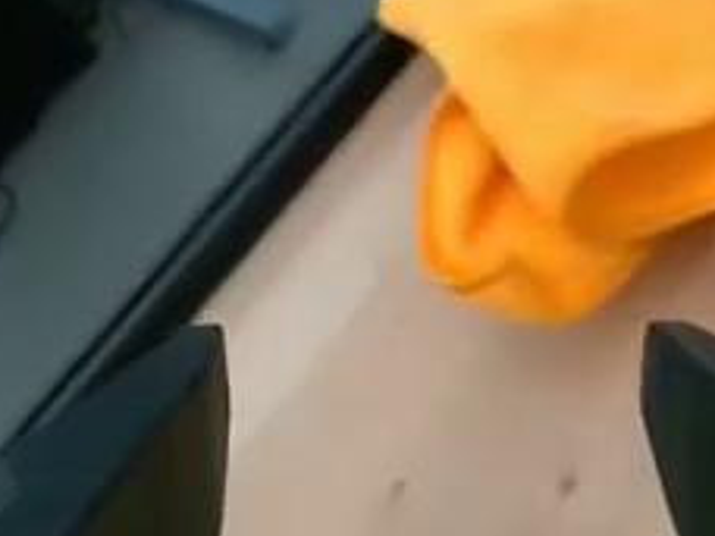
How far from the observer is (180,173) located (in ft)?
6.435

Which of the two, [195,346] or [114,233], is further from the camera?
[114,233]

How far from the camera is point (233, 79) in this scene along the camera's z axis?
2.082m

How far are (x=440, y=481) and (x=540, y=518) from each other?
0.036 metres

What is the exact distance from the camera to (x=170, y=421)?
85mm

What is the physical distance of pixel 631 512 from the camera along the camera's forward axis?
28.5 centimetres

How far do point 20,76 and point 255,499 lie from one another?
7.104ft

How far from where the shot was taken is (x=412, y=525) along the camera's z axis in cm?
31.5

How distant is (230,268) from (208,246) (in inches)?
0.52

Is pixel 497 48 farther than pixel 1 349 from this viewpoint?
No

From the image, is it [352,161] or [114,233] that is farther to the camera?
[114,233]

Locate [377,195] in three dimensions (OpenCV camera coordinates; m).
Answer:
(0.008, -0.029, 0.410)

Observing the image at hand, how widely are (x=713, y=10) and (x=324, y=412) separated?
184mm

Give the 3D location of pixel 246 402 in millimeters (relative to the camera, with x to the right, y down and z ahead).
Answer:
(-41, 49, 378)

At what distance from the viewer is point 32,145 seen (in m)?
2.311

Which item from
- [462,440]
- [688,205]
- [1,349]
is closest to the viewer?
[688,205]

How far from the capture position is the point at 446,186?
312mm

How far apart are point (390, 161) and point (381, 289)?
65 millimetres

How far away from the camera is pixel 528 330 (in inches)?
13.24

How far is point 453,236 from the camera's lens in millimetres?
304

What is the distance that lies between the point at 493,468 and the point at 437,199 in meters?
0.084

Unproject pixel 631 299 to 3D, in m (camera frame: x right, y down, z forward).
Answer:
(0.086, 0.010, 0.323)

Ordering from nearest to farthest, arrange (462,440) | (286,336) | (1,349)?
(462,440), (286,336), (1,349)
